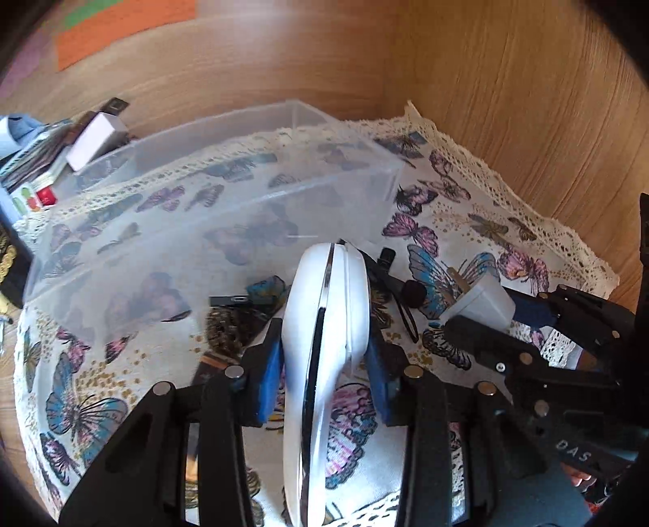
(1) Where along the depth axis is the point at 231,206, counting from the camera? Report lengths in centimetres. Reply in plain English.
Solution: From where the picture was taken, the point at 231,206 is about 11.0 cm away.
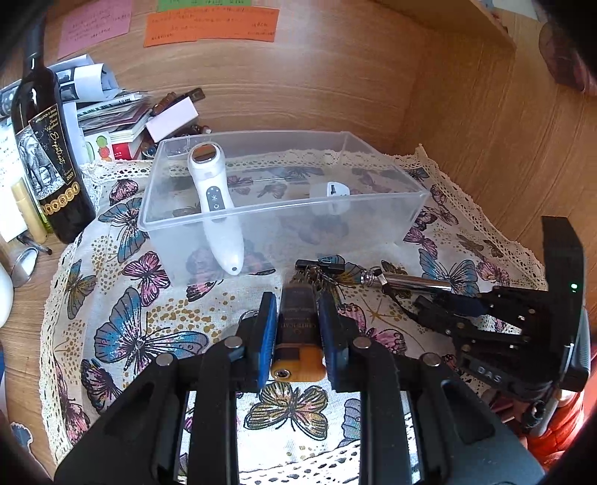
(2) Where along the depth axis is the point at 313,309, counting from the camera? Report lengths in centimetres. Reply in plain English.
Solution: From where the picture was taken, the point at 313,309 is about 11.7 cm away.
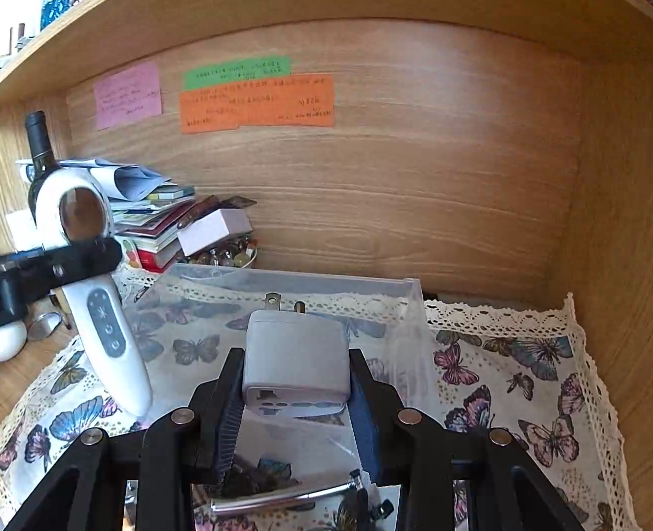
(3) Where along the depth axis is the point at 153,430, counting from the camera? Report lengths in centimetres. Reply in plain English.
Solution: From where the picture was taken, the point at 153,430 is about 6.2 cm away.
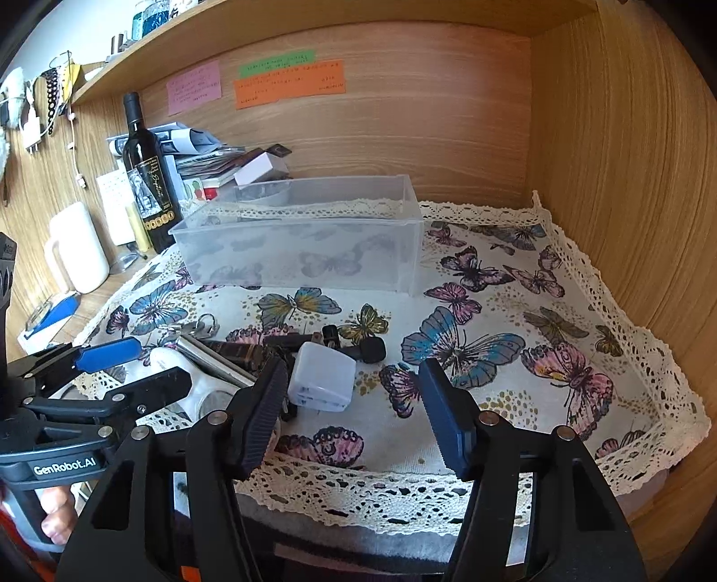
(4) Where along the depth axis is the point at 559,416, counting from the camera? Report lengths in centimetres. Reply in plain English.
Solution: From where the picture was taken, the point at 559,416 is about 13.4 cm away.
